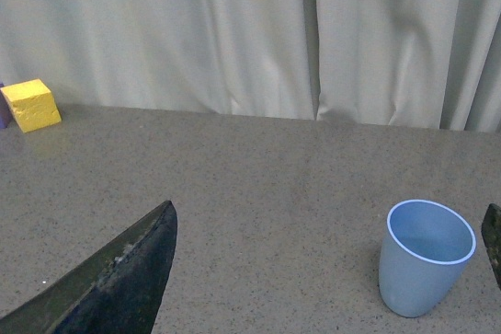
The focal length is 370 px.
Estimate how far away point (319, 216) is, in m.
0.482
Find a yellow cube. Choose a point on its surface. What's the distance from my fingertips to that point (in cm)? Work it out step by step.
Where the fingertips would meet: pixel (331, 214), depth ≈ 10.2 cm
Yellow cube: pixel (30, 105), depth ≈ 59.5 cm
Forward = object depth - fingertip depth = 59.5 - 10.2 = 49.3 cm
Right of the fingertips ≈ -44.1 cm
Down from the fingertips ≈ -8.8 cm
Total distance = √(forward² + right² + down²) = √(49.3² + (-44.1)² + (-8.8)²) = 66.7 cm
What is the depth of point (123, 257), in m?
0.074
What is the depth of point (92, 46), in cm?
63.2
